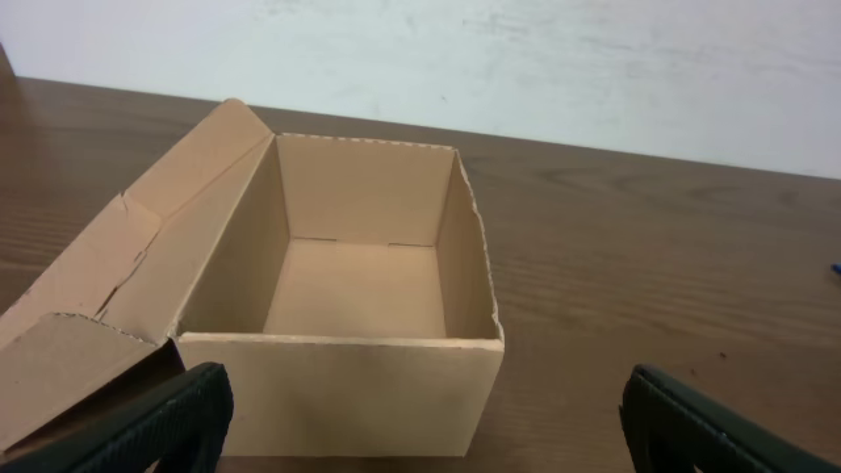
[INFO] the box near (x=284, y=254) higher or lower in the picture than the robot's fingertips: higher
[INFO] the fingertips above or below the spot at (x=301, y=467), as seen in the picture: above
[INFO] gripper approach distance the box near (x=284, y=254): 23.7cm
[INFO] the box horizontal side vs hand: left
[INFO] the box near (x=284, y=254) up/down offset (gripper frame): down by 9.4cm
